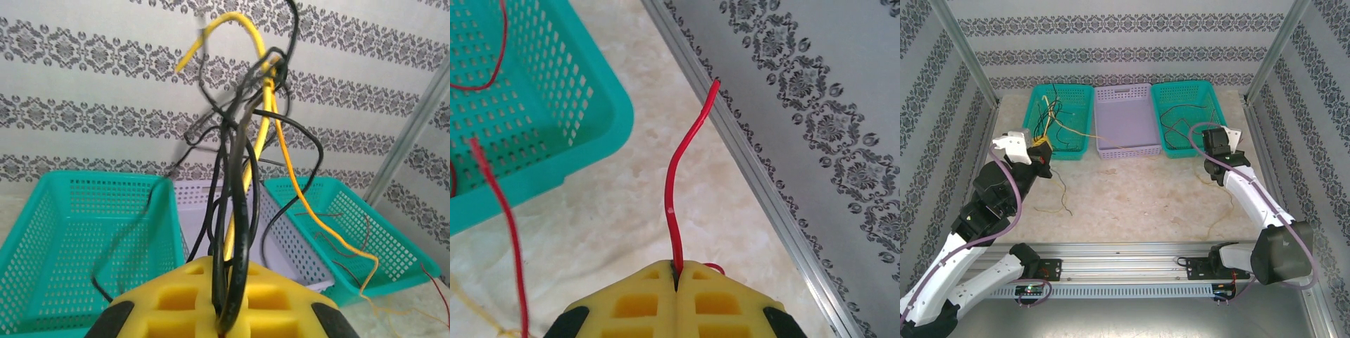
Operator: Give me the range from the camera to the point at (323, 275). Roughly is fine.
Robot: Around 53 cm
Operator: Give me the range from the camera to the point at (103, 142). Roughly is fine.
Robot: Around 62 cm
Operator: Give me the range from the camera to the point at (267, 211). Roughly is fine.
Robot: Around 71 cm
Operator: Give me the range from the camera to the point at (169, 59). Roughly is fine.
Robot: Around 57 cm
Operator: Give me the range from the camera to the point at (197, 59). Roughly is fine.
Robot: Around 58 cm
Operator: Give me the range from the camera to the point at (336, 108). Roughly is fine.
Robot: Around 75 cm
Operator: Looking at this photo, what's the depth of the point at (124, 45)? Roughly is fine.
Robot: Around 53 cm
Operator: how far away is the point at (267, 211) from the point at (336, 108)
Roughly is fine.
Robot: Around 34 cm
